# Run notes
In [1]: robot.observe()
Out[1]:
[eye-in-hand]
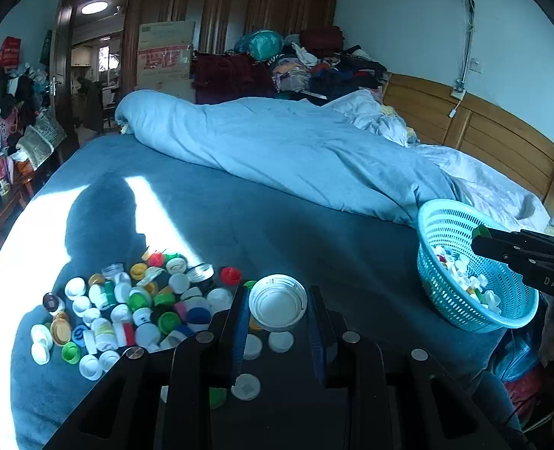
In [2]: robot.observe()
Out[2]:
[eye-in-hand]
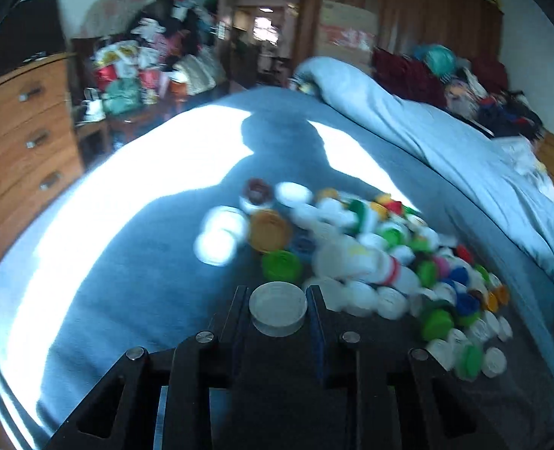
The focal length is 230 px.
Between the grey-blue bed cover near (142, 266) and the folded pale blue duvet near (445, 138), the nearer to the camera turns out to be the grey-blue bed cover.
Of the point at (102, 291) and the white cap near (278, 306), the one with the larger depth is the point at (102, 291).
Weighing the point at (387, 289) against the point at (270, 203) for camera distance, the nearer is the point at (387, 289).
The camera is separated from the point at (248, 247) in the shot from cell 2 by 213 millimetres.
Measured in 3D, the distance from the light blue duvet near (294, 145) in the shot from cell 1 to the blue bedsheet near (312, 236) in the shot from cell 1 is 404 millimetres.
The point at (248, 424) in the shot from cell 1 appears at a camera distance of 174 millimetres.
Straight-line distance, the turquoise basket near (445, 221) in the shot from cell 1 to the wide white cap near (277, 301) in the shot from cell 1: 550 millimetres.
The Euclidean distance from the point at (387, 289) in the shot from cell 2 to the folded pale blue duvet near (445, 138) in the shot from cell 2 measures 838 millimetres.
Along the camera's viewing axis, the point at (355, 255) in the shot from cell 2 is 189 millimetres out.
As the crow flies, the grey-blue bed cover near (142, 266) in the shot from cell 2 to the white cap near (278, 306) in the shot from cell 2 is 137 millimetres.
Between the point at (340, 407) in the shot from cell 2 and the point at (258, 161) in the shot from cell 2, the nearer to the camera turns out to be the point at (340, 407) in the shot from cell 2.
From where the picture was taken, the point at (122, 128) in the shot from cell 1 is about 939 millimetres away.
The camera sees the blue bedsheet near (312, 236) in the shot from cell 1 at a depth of 479 millimetres.
